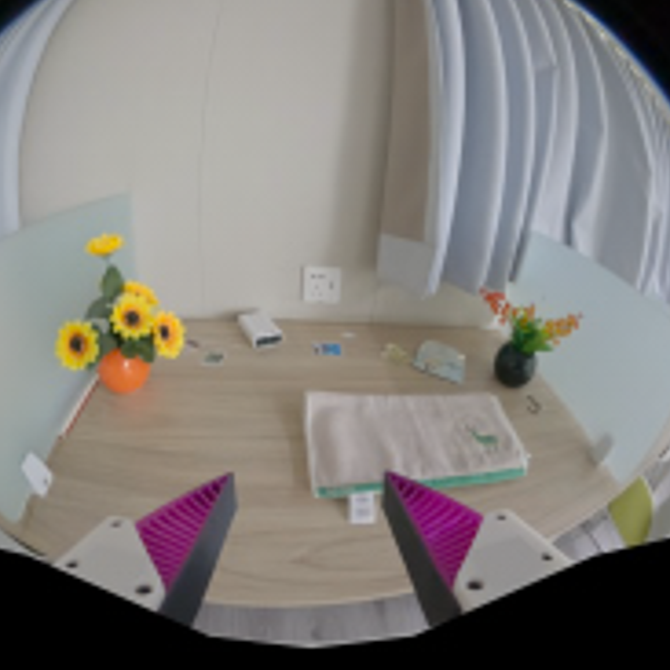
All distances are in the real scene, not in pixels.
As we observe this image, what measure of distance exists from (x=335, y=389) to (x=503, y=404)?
0.352 metres

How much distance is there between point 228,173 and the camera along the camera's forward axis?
0.580 metres

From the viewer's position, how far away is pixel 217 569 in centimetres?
25.8

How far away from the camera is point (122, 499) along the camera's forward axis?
300mm

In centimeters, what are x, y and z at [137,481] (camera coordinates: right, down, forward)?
(-25.9, 19.0, 33.1)

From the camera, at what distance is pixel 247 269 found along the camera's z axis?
0.695 meters

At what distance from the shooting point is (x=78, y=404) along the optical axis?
0.406m

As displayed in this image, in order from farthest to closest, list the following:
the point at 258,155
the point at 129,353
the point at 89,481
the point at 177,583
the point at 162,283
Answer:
the point at 162,283, the point at 258,155, the point at 129,353, the point at 89,481, the point at 177,583

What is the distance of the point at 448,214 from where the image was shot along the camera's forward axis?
552 millimetres

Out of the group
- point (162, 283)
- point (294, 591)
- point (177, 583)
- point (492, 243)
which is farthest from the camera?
point (162, 283)

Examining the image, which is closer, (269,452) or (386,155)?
(269,452)

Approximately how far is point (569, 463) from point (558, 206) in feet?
2.578

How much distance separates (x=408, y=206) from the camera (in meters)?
0.567

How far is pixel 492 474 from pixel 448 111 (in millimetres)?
612

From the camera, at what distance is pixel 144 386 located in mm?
495

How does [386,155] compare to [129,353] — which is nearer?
[129,353]

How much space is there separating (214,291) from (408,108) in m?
0.587

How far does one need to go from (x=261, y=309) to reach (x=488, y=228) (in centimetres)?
55.1

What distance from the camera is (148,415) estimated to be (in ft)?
1.438

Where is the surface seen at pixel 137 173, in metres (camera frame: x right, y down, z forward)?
(-0.417, -0.362, 0.529)

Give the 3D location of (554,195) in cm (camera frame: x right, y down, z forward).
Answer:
(69.8, -44.9, 74.8)

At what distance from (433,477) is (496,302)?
373mm

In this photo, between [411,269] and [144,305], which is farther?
[411,269]
